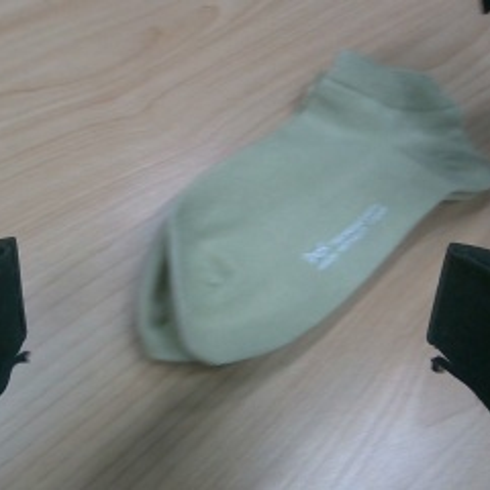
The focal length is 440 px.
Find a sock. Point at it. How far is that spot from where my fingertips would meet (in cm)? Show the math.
Where the fingertips would meet: pixel (223, 274), depth: about 11.4 cm
Sock: pixel (305, 229), depth: about 19.3 cm
Ahead = object depth - fingertip depth = 19.3 - 11.4 = 7.9 cm
Right of the fingertips: about 4.2 cm
Down from the fingertips: about -1.4 cm
Straight-line distance = sqrt(ahead^2 + right^2 + down^2) = sqrt(7.9^2 + 4.2^2 + (-1.4)^2) = 9.1 cm
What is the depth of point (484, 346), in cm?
7.9
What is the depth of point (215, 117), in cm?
22.2
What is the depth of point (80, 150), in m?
0.20
